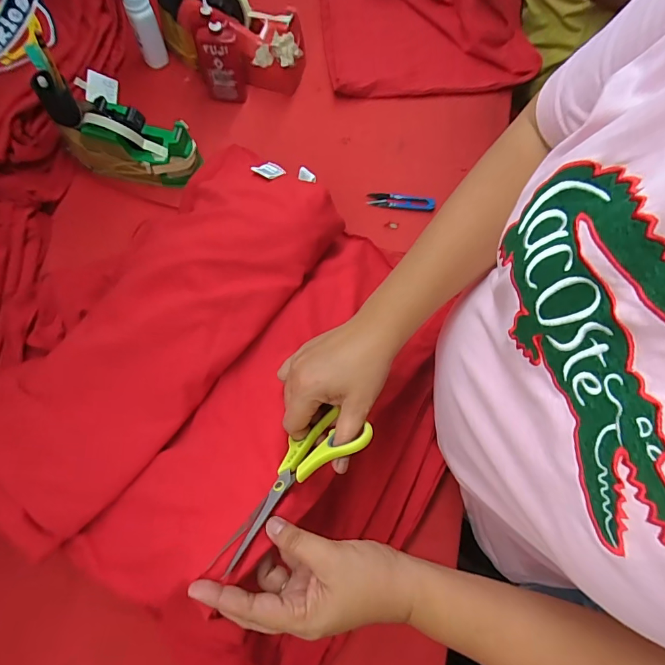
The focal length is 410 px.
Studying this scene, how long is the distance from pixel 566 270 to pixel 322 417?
256 millimetres

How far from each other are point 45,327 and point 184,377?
0.236m

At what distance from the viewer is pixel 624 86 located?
0.227m

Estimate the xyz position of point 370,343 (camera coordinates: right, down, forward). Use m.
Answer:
(0.035, 0.012, 0.371)

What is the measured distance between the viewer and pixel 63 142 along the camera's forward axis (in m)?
0.620

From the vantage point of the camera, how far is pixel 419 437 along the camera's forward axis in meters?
0.494

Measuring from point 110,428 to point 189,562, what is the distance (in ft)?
0.554

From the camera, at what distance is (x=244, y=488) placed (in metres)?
0.367

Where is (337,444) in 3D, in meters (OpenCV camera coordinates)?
(0.005, 0.104, 0.367)

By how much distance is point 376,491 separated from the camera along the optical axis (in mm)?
463

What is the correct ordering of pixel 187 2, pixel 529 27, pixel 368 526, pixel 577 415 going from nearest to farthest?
pixel 577 415, pixel 368 526, pixel 187 2, pixel 529 27

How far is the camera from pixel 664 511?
176 mm

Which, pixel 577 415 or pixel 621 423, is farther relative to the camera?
pixel 577 415

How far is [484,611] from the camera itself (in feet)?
0.947

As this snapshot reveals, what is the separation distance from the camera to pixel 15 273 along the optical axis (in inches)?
20.83

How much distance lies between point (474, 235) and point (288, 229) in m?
0.218

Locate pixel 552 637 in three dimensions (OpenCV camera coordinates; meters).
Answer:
(0.159, 0.221, 0.277)

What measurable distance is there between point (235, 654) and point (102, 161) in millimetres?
654

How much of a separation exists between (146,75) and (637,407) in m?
0.807

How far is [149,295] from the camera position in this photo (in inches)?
17.74

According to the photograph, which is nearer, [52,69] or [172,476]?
[172,476]

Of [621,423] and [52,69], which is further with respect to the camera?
[52,69]

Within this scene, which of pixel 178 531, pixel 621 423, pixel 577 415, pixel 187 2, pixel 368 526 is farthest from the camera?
pixel 187 2
